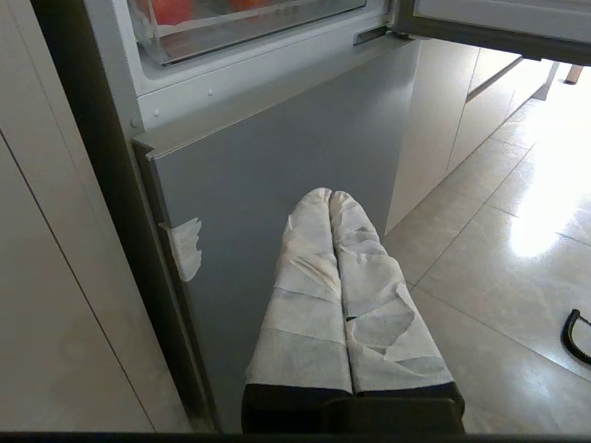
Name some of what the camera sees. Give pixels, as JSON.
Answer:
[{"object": "black cable", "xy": [570, 342]}]

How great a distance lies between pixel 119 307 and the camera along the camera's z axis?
606mm

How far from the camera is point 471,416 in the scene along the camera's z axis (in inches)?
40.15

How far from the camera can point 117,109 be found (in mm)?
438

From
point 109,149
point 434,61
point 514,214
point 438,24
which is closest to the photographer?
point 109,149

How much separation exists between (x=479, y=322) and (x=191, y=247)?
1.049m

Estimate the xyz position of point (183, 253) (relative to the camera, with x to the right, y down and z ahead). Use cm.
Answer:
(-14.7, 4.1, 52.2)

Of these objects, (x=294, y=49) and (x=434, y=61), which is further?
(x=434, y=61)

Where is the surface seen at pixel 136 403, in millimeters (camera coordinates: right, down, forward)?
(-296, 340, 737)

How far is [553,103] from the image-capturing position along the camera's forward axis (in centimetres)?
239.1

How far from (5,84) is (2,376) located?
0.361m

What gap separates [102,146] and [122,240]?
150 millimetres

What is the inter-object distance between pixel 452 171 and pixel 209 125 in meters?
1.638

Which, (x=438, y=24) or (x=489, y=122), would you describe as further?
(x=489, y=122)

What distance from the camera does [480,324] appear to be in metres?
1.240

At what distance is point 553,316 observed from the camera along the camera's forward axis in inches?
49.32

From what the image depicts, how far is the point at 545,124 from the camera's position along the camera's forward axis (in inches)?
86.96

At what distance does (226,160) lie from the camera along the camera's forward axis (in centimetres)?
50.6
